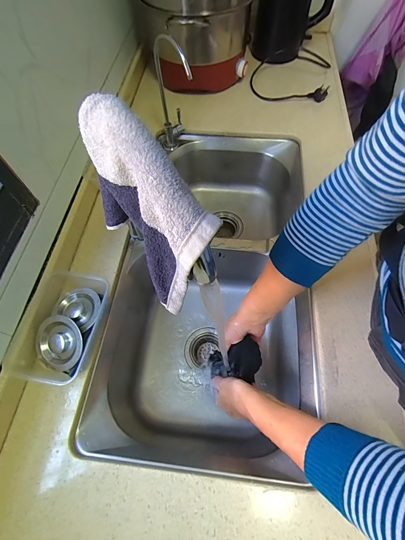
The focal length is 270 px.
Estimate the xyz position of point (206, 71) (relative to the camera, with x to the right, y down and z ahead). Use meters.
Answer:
(0.010, -0.543, 0.725)

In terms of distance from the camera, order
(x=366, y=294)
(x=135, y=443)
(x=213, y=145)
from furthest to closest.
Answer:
1. (x=213, y=145)
2. (x=366, y=294)
3. (x=135, y=443)

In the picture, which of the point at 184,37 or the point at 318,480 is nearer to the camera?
the point at 318,480

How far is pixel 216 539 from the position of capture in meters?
0.336

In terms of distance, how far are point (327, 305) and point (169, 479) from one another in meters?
0.365

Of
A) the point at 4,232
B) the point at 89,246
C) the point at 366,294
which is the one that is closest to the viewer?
the point at 4,232

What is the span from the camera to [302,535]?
33.5 cm

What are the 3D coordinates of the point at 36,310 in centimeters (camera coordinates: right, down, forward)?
(-26.8, 6.5, 42.9)

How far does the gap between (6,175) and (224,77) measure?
649 millimetres

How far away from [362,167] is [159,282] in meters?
0.235

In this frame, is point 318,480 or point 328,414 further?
point 328,414

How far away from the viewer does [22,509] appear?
353 mm

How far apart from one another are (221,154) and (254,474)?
0.727 m

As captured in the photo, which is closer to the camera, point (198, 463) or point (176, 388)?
point (198, 463)

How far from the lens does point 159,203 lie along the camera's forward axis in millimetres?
199

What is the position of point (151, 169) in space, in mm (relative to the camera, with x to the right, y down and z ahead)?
(-37, -73, 193)

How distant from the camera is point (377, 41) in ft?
2.831

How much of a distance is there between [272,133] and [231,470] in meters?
0.734

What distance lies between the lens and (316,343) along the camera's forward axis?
44.9 centimetres

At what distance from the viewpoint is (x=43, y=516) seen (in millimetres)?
349

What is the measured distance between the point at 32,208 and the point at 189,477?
46.2cm

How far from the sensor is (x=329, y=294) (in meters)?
0.479

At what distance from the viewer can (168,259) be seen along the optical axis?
25.7 cm
